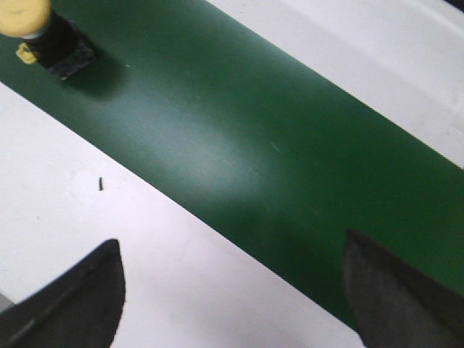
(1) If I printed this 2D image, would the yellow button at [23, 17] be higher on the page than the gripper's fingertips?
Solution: Yes.
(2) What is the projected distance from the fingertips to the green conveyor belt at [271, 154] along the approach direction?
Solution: Roughly 0.17 m.
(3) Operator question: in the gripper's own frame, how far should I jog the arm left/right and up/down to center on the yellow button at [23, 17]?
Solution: Move the gripper 0.12 m to the left and 0.08 m up.
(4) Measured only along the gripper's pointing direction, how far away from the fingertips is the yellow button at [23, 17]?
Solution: About 0.12 m.
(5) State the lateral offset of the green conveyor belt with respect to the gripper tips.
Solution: Looks like 0.03 m to the right.
